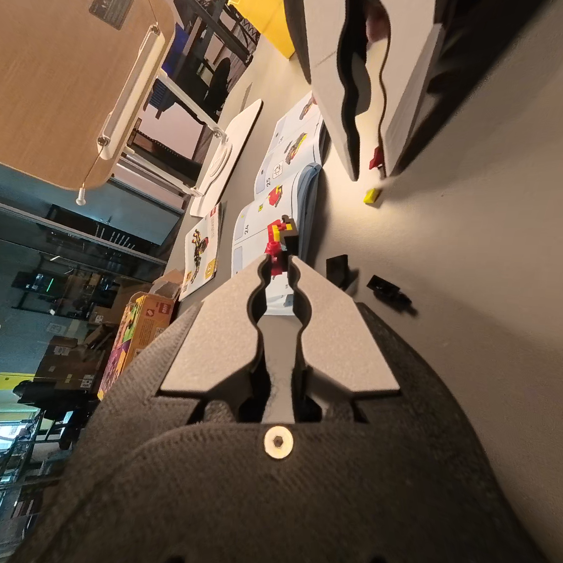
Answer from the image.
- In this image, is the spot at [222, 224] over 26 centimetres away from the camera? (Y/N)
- Y
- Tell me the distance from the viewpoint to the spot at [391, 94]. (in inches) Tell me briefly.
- The camera is separated from the spot at [391, 94] by 4.9 inches.
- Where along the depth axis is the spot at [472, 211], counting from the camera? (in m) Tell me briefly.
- The depth of the spot at [472, 211] is 0.110 metres.
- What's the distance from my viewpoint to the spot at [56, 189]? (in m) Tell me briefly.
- The spot at [56, 189] lies at roughly 3.484 metres from the camera.
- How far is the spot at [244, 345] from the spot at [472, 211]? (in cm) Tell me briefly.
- Taking depth into account, the spot at [244, 345] and the spot at [472, 211] are 11.9 centimetres apart.
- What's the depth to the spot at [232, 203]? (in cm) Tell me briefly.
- From where the picture was taken, the spot at [232, 203] is about 35.0 centimetres away.
